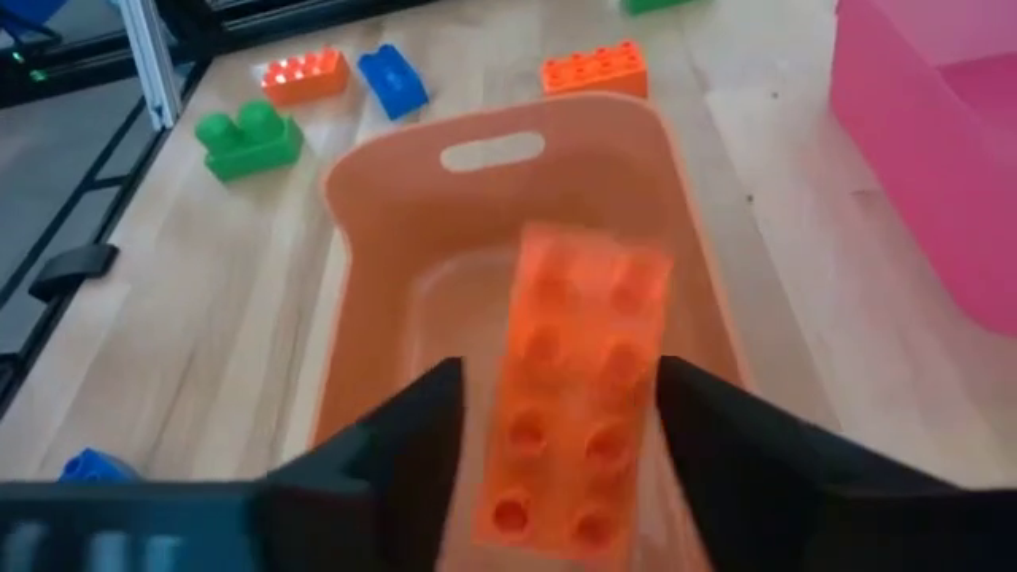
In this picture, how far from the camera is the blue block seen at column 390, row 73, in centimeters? 36.7 centimeters
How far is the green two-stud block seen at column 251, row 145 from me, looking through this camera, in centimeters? 35.3 centimeters
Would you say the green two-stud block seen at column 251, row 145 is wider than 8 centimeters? no
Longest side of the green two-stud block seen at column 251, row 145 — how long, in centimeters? 6.3 centimeters
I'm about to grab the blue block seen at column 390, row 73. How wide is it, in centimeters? 3.2 centimeters
